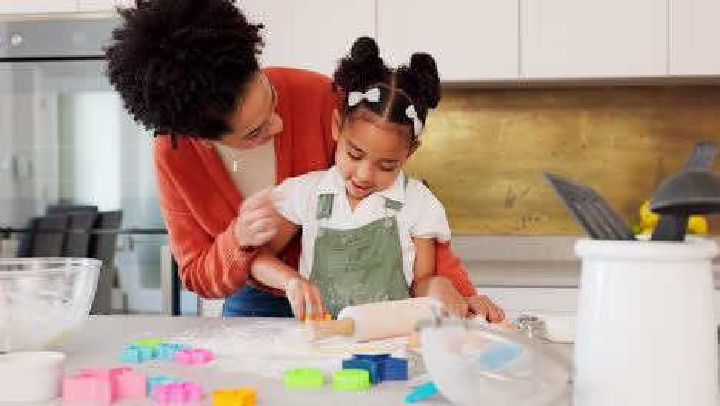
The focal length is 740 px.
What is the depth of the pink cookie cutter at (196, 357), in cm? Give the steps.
Opposite edges: (174, 358), (213, 356)
True size across the line of sight ≈ 4.4 cm
Size in the image = √((213 − 174)² + (358 − 356)²) = 39 px
Distance = focal length × true size ÷ size in the image = 740 × 4.4 ÷ 39 = 83.5 cm
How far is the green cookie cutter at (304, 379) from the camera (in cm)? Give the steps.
Opposite edges: (282, 377), (324, 377)
True size across the line of sight ≈ 4.1 cm
Size in the image = 324 − 282 = 42 px
Distance = focal length × true size ÷ size in the image = 740 × 4.1 ÷ 42 = 72.2 cm
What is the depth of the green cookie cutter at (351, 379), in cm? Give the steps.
Opposite edges: (331, 380), (370, 380)
True size across the line of sight ≈ 3.8 cm
Size in the image = 370 − 331 = 39 px
Distance = focal length × true size ÷ size in the image = 740 × 3.8 ÷ 39 = 72.1 cm
